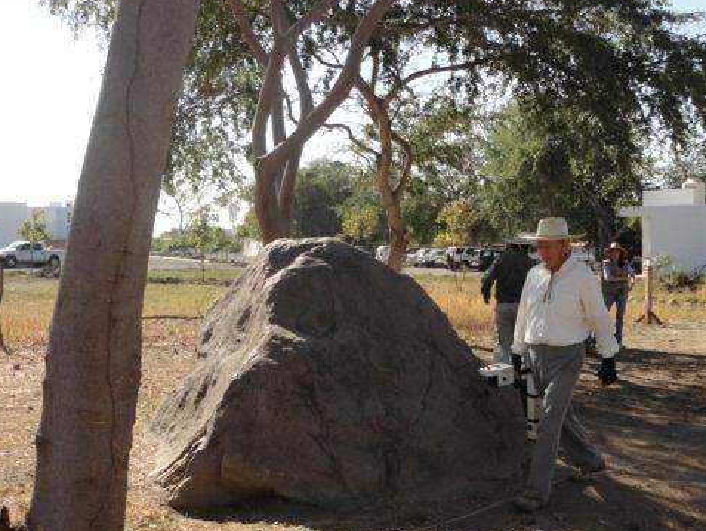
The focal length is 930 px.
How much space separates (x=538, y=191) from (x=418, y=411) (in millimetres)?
27013

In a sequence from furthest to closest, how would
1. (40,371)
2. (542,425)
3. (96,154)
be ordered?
(40,371) → (542,425) → (96,154)

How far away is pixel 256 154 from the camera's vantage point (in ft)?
43.4

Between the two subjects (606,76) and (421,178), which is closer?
(606,76)

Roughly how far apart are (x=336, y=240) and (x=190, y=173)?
12085mm

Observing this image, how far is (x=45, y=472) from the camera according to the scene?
10.4 feet

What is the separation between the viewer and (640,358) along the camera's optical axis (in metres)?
15.1

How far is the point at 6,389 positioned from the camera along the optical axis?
1073cm

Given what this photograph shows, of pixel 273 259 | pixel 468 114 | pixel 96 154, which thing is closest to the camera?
pixel 96 154

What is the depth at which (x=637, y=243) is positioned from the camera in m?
58.3

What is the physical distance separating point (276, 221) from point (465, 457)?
7315 mm

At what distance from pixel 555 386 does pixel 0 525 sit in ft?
13.0

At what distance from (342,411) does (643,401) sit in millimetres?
5573

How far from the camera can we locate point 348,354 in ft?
22.0

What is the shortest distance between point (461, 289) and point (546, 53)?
42.8 ft

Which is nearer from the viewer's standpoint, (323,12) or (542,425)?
(542,425)

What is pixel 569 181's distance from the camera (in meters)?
22.7

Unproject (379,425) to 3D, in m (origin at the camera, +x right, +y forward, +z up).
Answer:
(0.19, 6.49, -1.13)

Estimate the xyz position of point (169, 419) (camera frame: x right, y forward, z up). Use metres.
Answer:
(-1.52, 7.65, -1.28)

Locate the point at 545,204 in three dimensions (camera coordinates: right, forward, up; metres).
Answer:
(7.09, 34.39, 2.21)

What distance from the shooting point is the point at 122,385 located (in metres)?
3.23

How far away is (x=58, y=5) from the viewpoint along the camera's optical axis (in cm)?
1507
